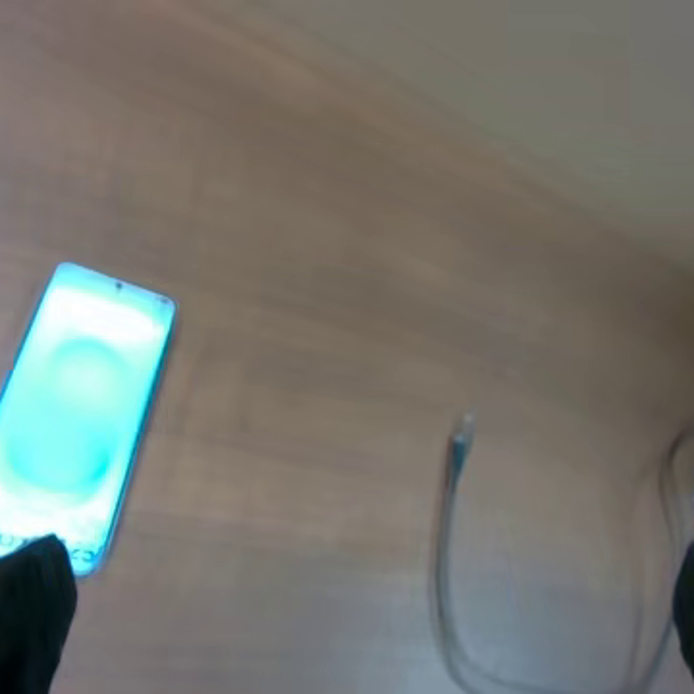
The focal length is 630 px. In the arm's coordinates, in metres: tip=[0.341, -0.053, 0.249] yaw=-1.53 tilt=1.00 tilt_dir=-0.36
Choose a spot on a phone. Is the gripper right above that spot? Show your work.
Phone: pixel (51, 459)
Spot straight below the gripper: (96, 609)
Gap right in the picture ≈ -0.033 m
Gap up in the picture ≈ 0.067 m
Picture right, in the arm's axes = (cos(yaw), sin(yaw)) = (cos(-1.53), sin(-1.53)) = (0.041, -0.999)
Picture up, in the arm's axes = (-sin(yaw), cos(yaw)) = (0.999, 0.041)
Move = gap right × picture right + gap up × picture up = -0.033 × (0.041, -0.999) + 0.067 × (0.999, 0.041) = (0.066, 0.036) m
New position = tip + move = (0.341, -0.053) + (0.066, 0.036) = (0.407, -0.017) m
Length of the move = √(0.066² + 0.036²) = 0.075 m
Lined up (within 0.02 m)? 0.075 ≥ 0.02, so no
